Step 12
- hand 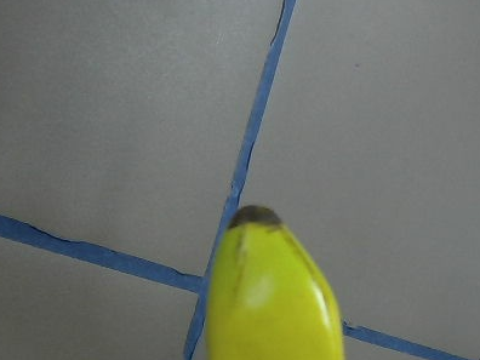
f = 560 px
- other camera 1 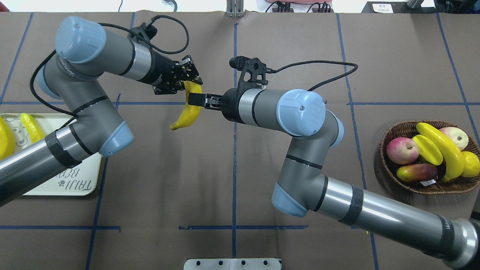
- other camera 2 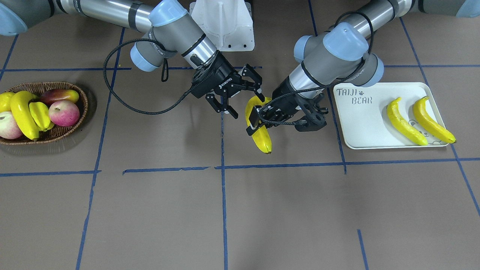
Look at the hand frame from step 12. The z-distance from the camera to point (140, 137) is 317 mm.
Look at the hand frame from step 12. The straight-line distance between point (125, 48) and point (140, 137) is 50 mm.
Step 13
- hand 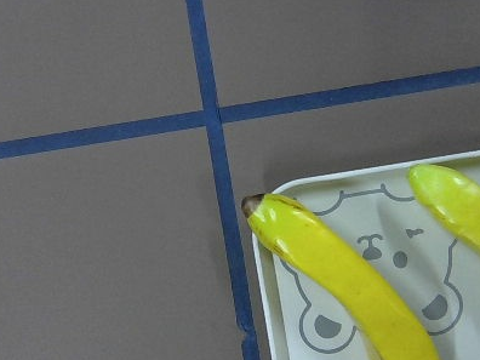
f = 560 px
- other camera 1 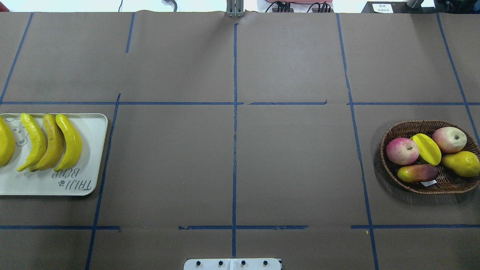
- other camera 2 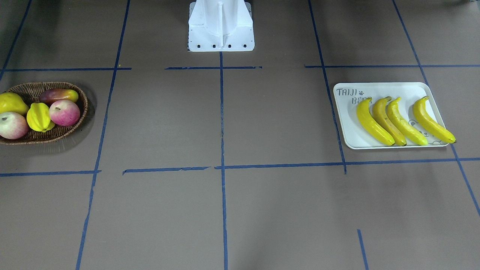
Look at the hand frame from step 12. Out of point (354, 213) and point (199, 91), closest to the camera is point (199, 91).
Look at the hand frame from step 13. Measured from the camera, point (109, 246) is 343 mm away.
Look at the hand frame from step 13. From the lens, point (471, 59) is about 347 mm away.
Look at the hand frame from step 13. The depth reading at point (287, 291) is 345 mm.
